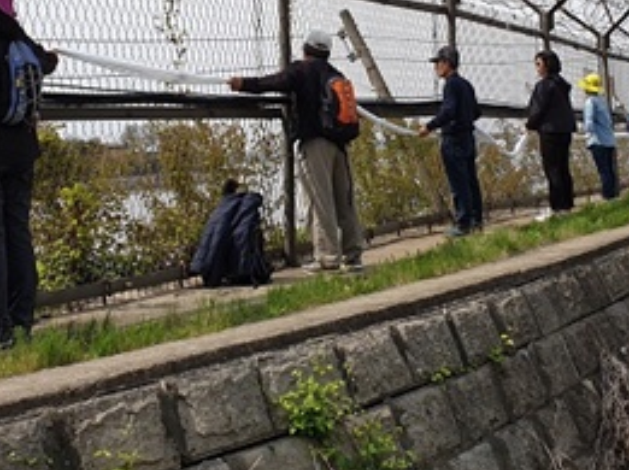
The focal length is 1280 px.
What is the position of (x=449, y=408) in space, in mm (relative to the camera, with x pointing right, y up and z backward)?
(503, -642, -4803)

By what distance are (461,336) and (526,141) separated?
7.69 meters

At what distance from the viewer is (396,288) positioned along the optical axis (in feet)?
18.3

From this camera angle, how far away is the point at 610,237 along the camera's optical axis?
7332 mm

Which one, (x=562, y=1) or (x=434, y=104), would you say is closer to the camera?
(x=434, y=104)

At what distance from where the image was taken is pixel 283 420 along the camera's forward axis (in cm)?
404

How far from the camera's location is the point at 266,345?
13.8 ft

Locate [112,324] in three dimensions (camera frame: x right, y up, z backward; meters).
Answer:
(-0.79, -0.34, -5.03)

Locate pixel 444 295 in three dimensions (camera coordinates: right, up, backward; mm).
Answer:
(527, -242, -5185)

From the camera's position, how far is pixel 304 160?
7259 millimetres

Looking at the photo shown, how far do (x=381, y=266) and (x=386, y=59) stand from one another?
3.42 metres

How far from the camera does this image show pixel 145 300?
20.8 feet

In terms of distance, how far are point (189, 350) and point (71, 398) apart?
0.54m

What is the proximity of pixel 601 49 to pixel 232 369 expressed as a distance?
11363 millimetres

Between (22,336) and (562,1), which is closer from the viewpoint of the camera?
(22,336)

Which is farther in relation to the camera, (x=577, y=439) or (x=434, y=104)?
(x=434, y=104)

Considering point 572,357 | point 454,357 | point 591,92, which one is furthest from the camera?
point 591,92

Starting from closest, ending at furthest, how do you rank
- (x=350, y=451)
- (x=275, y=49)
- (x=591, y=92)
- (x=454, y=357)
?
(x=350, y=451), (x=454, y=357), (x=275, y=49), (x=591, y=92)

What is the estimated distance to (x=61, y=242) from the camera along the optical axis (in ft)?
20.7

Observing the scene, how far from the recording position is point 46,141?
20.9ft

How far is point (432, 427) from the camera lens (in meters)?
4.65

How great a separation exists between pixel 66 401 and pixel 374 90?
6.11 meters

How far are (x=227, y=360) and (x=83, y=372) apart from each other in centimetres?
52
